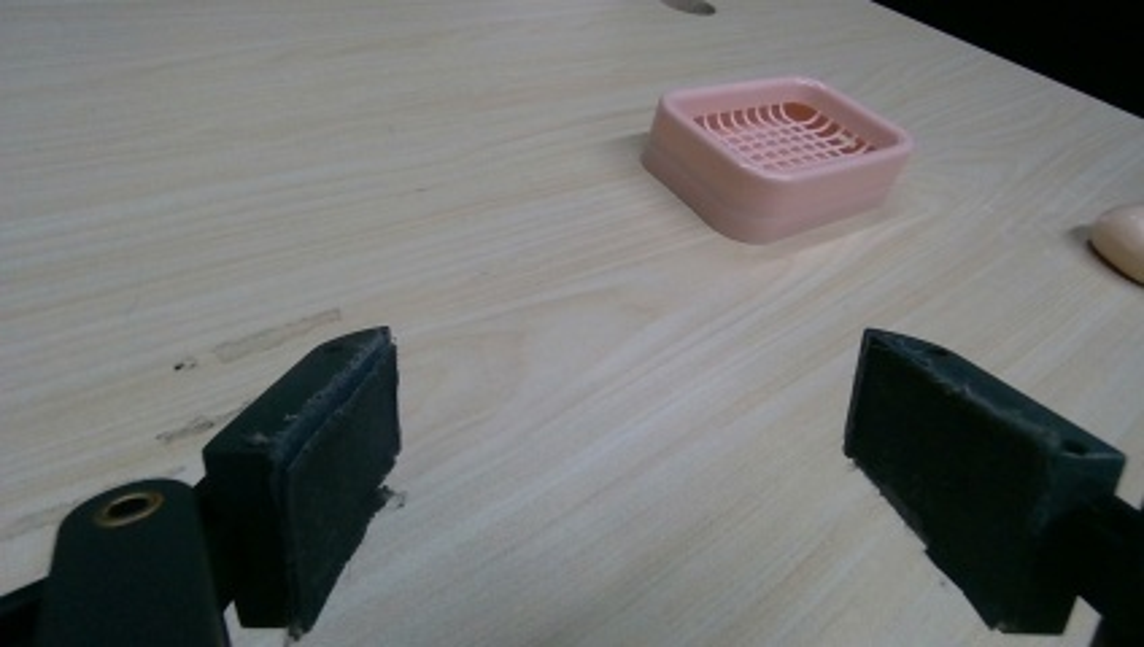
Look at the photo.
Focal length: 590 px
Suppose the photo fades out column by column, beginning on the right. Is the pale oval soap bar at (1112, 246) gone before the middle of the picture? Yes.
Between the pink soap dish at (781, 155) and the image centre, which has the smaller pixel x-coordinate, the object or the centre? The centre.
